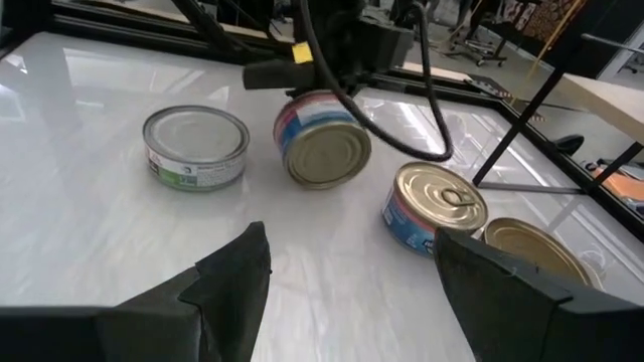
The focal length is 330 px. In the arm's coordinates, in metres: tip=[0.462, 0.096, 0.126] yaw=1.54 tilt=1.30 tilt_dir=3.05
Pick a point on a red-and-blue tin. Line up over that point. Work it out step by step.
Red-and-blue tin: at (322, 141)
Spot straight below the gripper: below the picture
Offset right in the picture ≈ -0.003 m
Offset up in the picture ≈ 0.163 m
Picture right, in the arm's axes = (cos(yaw), sin(yaw)) = (cos(1.54), sin(1.54)) = (0.031, 1.000)
Picture up, in the arm's axes = (-sin(yaw), cos(yaw)) = (-1.000, 0.031)
Move = offset right × picture right + offset up × picture up = -0.003 × (0.031, 1.000) + 0.163 × (-1.000, 0.031) = (-0.163, 0.002) m
Target = tip + move = (0.462, 0.096) + (-0.163, 0.002) = (0.299, 0.098) m
Distance to move = √((-0.163)² + 0.002²) = 0.163 m
Lined up before moving (within 0.02 m)? 0.163 ≥ 0.02, so no
